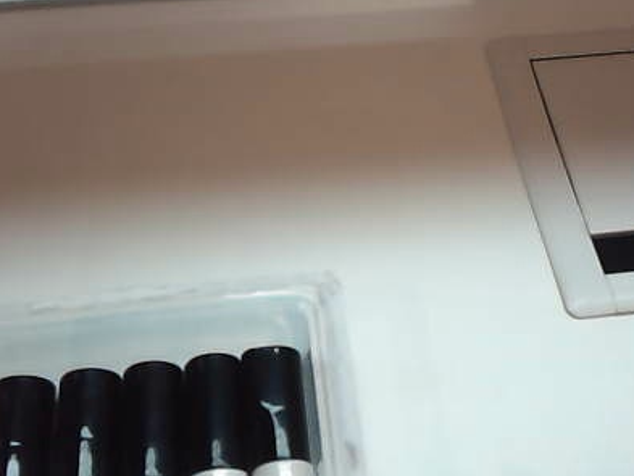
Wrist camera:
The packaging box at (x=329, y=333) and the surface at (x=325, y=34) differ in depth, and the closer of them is the packaging box at (x=329, y=333).
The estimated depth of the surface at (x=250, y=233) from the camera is 9.1 inches.
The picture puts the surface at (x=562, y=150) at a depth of 9.8 inches.
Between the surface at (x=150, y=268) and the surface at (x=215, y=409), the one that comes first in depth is the surface at (x=215, y=409).
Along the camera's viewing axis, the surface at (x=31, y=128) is 10.2 inches out.
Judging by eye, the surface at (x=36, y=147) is 10.0 inches from the camera.
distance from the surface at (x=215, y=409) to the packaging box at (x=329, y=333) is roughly 1.6 inches
